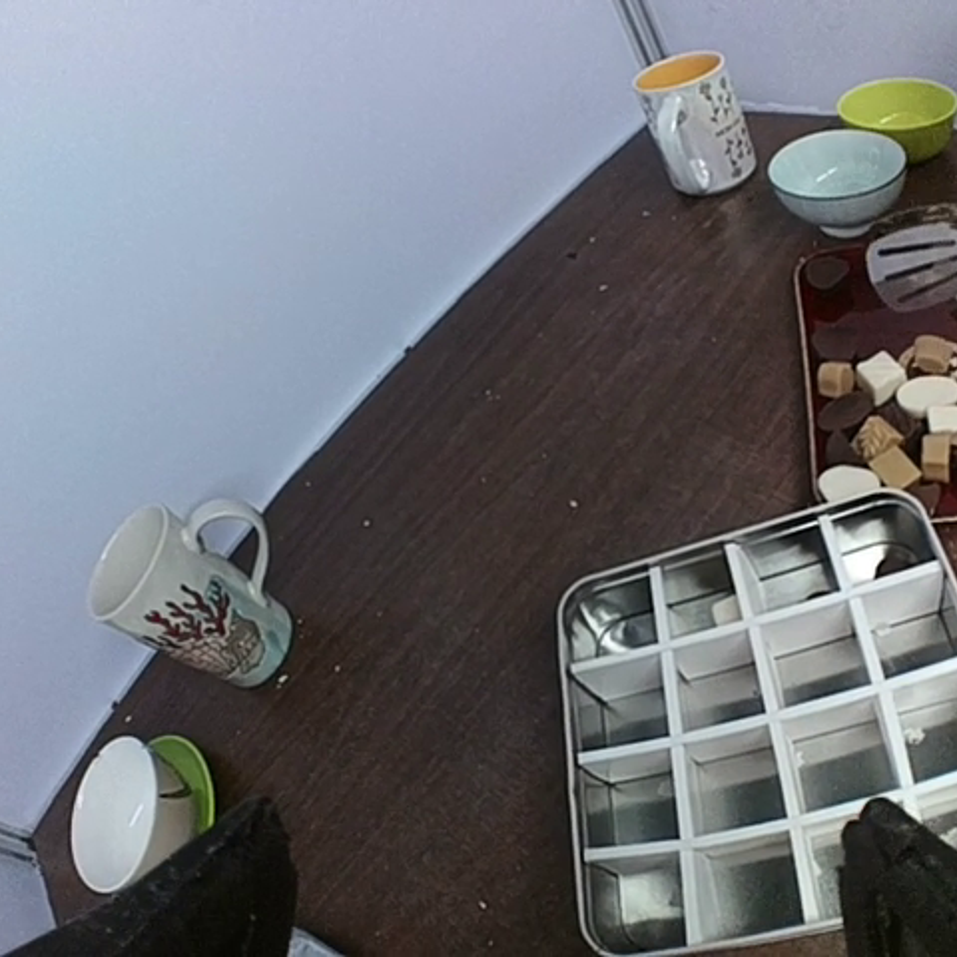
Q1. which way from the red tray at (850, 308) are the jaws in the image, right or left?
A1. Left.

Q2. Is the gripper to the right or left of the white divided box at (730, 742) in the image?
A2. Left.

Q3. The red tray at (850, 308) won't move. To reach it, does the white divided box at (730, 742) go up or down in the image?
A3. Up.

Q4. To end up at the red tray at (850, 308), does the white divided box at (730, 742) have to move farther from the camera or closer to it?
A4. Farther.

